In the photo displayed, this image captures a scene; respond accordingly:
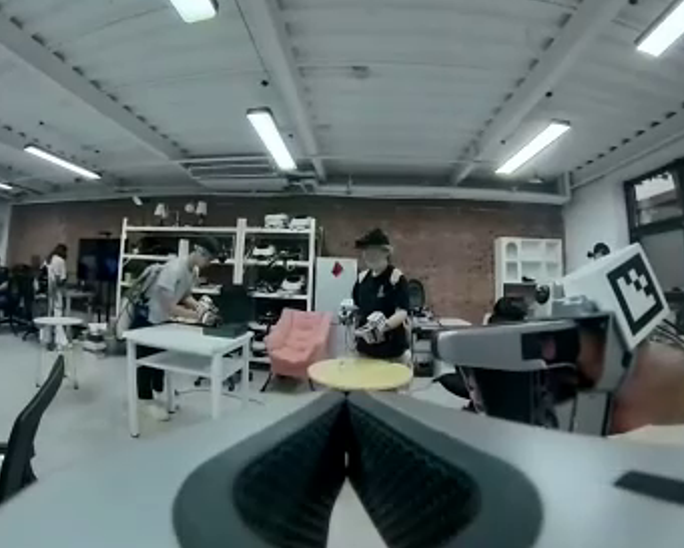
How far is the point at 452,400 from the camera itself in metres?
3.02

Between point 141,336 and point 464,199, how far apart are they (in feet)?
14.25

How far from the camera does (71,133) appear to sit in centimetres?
279.9

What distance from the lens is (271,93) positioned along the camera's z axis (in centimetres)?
247.9

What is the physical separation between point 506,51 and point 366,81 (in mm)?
1158

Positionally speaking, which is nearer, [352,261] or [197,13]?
[197,13]

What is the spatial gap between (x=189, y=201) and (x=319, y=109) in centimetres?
287.8

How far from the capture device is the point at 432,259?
4.34 meters

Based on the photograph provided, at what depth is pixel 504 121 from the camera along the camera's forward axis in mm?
2498

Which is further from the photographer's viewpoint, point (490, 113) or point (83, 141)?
point (83, 141)

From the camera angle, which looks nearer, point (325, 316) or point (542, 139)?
point (542, 139)

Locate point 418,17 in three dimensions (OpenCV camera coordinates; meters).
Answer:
(0.507, -1.647, 1.533)

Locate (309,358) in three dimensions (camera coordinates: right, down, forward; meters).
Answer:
(-0.338, 0.904, 3.185)

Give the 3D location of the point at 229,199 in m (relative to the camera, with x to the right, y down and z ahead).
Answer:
(-1.770, -1.154, 4.485)

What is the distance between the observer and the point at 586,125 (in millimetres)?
2554

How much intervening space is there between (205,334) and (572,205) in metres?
5.15

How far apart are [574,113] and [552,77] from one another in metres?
1.06

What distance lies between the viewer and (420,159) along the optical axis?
3698 mm

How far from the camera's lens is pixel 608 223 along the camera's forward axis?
3.29 meters

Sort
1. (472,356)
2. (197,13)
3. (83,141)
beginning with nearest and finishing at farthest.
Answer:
(472,356) → (197,13) → (83,141)

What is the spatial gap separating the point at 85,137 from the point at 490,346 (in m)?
4.75

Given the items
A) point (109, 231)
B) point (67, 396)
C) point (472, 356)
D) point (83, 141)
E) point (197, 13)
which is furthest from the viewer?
point (109, 231)

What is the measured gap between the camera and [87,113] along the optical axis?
244.7 centimetres
